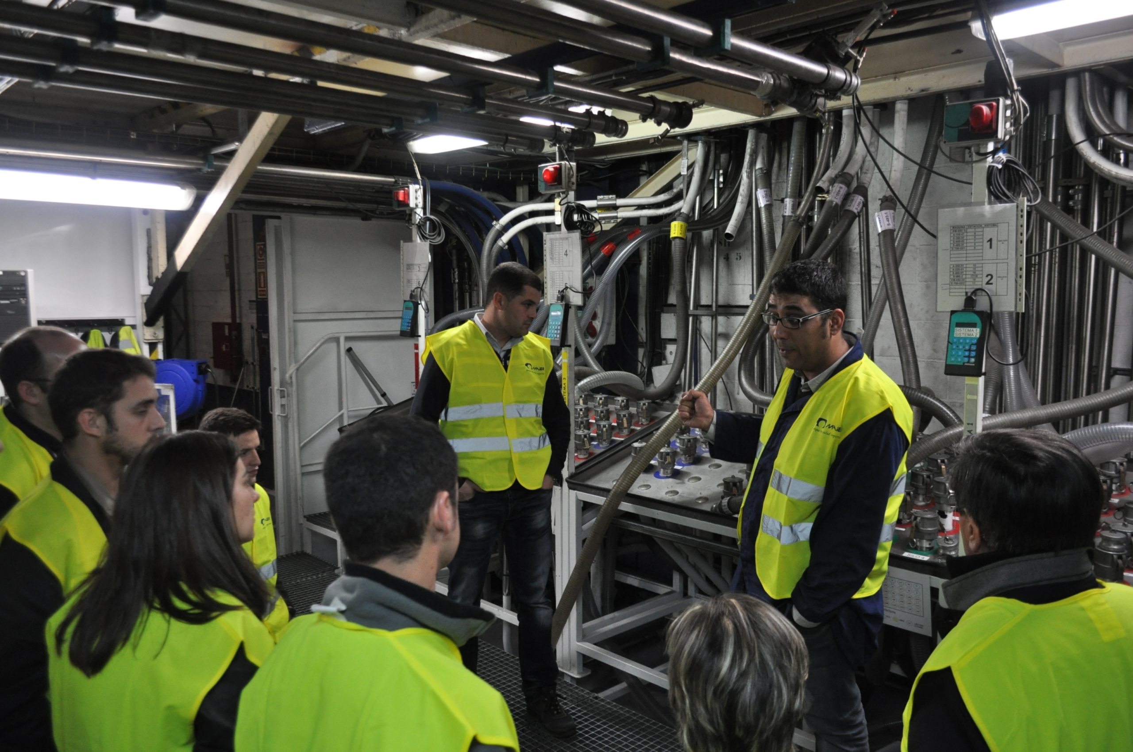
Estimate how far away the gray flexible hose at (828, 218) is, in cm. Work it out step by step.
Opposite edges: (847, 171), (809, 258)
Real span ≈ 42.2 cm
Span in pixels = √((847 - 809)² + (258 - 171)²) = 95 px
Focal length ≈ 810 px
Depth = focal length · real span / span in pixels = 810 · 42.2 / 95 = 359.8 cm
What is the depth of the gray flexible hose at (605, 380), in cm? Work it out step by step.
Opposite edges: (575, 387), (643, 383)
Real span ≈ 34.5 cm
Span in pixels = √((643 - 575)² + (387 - 383)²) = 68 px
Depth = focal length · real span / span in pixels = 810 · 34.5 / 68 = 411.0 cm
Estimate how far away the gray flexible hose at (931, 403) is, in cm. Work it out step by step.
Opposite edges: (900, 385), (961, 425)
Real span ≈ 28.1 cm
Span in pixels = √((961 - 900)² + (425 - 385)²) = 73 px
Depth = focal length · real span / span in pixels = 810 · 28.1 / 73 = 311.8 cm
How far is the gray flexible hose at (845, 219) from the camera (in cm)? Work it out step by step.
Opposite edges: (865, 187), (821, 259)
Real span ≈ 38.2 cm
Span in pixels = √((865 - 821)² + (259 - 187)²) = 84 px
Depth = focal length · real span / span in pixels = 810 · 38.2 / 84 = 368.4 cm
